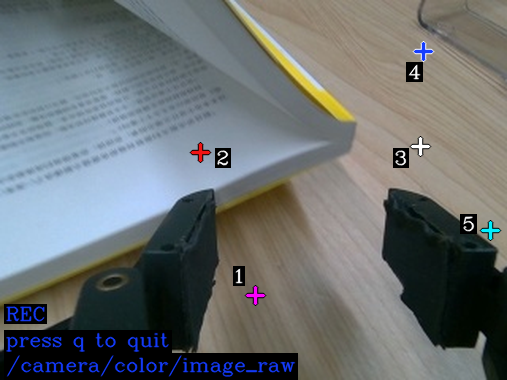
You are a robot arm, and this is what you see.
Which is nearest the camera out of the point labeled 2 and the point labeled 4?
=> the point labeled 2
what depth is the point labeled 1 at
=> 12.2 cm
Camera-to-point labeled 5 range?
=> 13.8 cm
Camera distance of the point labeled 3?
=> 16.4 cm
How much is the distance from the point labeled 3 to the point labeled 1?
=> 10.8 cm
